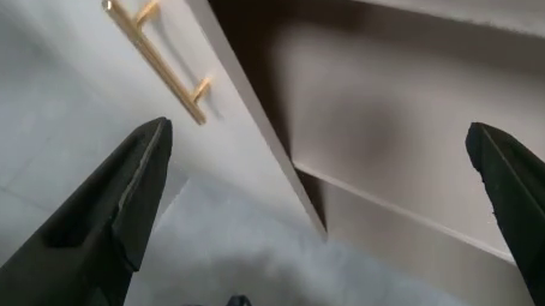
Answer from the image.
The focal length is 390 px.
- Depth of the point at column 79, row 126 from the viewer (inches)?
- Its depth is about 29.6 inches.
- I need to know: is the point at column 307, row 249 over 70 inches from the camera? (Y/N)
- N
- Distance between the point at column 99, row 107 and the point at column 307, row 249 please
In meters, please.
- Around 0.504 meters.
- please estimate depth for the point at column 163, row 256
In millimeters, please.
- That's 958 millimeters.
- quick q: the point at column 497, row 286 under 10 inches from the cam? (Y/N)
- N
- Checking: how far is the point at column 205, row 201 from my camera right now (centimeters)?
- Roughly 97.7 centimeters.
